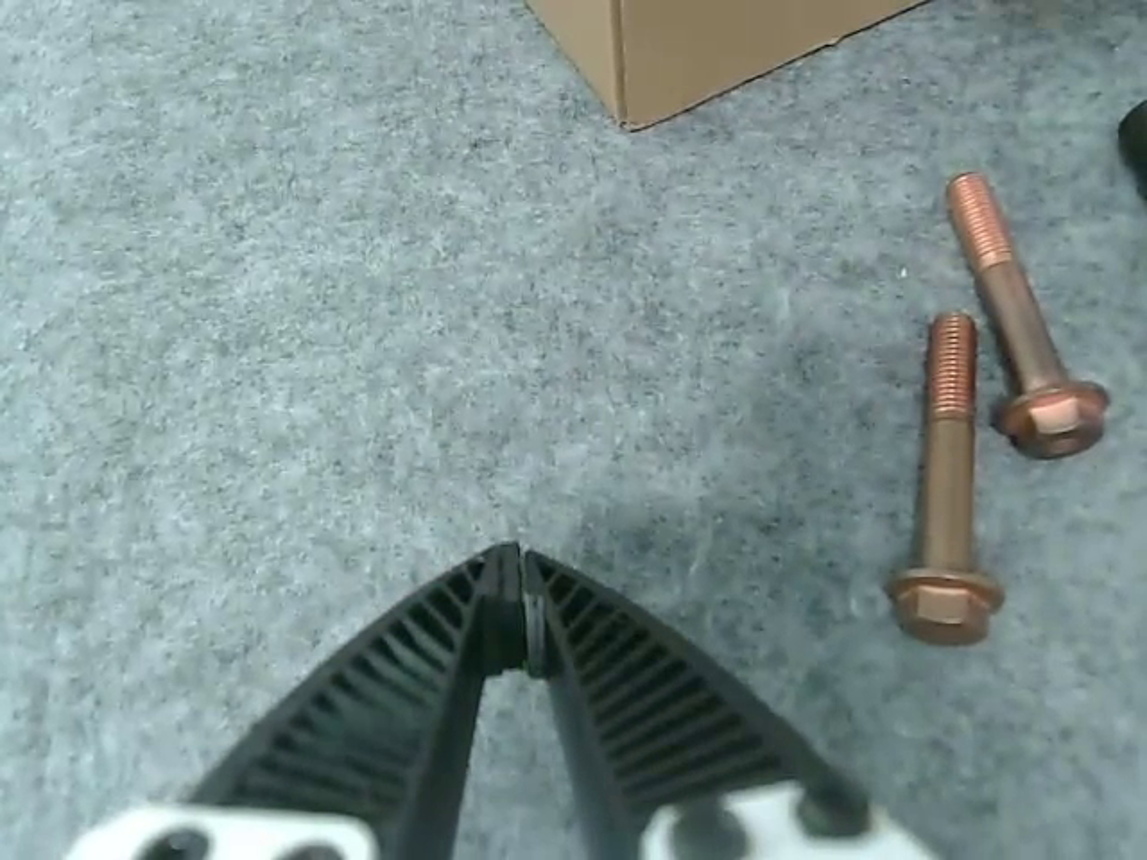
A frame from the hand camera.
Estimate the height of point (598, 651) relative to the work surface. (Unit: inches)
2.5 inches
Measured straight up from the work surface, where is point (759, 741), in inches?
3.0 inches
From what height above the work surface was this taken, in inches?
6.7 inches
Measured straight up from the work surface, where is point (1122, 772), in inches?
0.0 inches
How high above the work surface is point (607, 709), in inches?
2.8 inches
